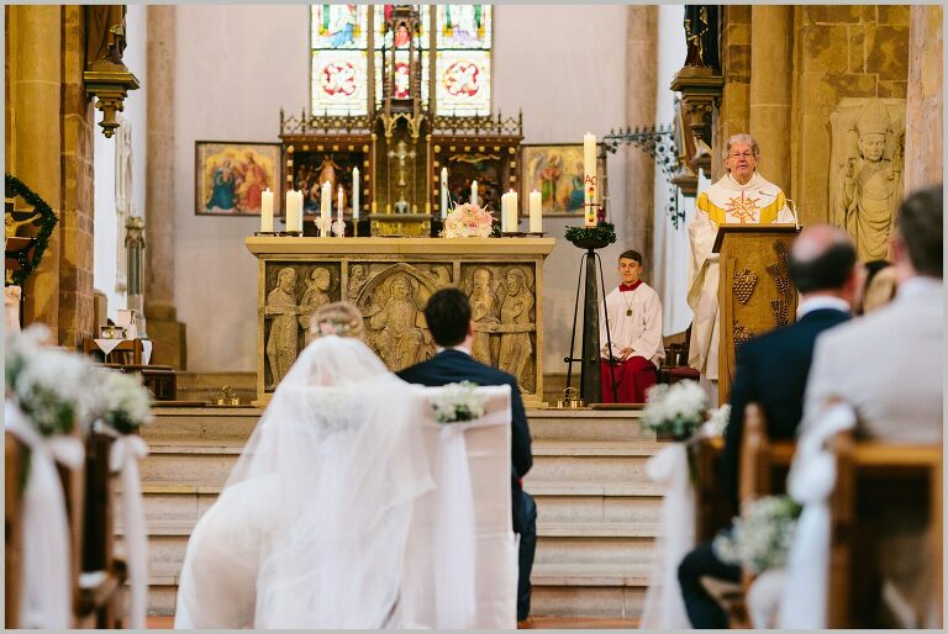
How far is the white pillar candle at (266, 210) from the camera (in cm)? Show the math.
Endpoints: (267, 188), (267, 233)
Real span ≈ 31.8 cm
Span in the image = 233 − 188 = 45 px
Focal length ≈ 1550 px
Depth = focal length × real span ÷ span in the image = 1550 × 31.8 ÷ 45 = 1095.3 cm
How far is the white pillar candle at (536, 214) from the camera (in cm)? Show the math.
Endpoints: (535, 190), (536, 234)
Real span ≈ 31.2 cm
Span in the image = √((536 − 535)² + (234 − 190)²) = 44 px
Depth = focal length × real span ÷ span in the image = 1550 × 31.2 ÷ 44 = 1099.1 cm
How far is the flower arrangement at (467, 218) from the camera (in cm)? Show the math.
Endpoints: (444, 220), (493, 220)
Real span ≈ 34.3 cm
Span in the image = 493 − 444 = 49 px
Depth = focal length × real span ÷ span in the image = 1550 × 34.3 ÷ 49 = 1085.0 cm
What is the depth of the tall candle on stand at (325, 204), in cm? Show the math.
Endpoints: (326, 180), (326, 234)
Real span ≈ 40.0 cm
Span in the image = 234 − 180 = 54 px
Depth = focal length × real span ÷ span in the image = 1550 × 40.0 ÷ 54 = 1148.1 cm
